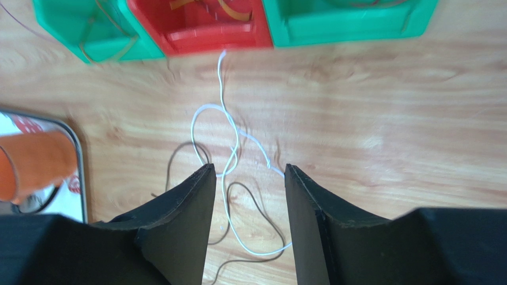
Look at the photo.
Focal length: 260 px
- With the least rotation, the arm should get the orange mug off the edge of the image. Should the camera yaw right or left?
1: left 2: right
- 2
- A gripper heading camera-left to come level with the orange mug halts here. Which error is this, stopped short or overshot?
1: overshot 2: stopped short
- 2
